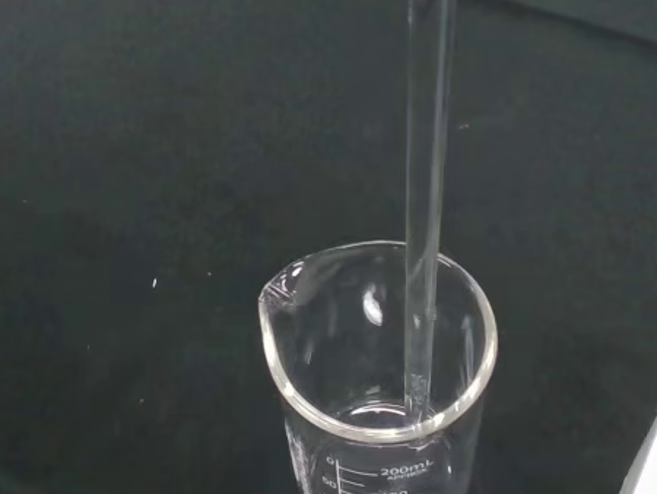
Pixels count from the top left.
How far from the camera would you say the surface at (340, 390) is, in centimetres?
32.1 cm.
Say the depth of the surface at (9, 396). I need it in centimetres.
36.4 cm.
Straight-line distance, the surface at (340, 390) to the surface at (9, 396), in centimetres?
13.9 cm.
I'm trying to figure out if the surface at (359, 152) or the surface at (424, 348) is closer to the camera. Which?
The surface at (424, 348).
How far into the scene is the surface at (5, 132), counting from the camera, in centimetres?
45.9 cm.
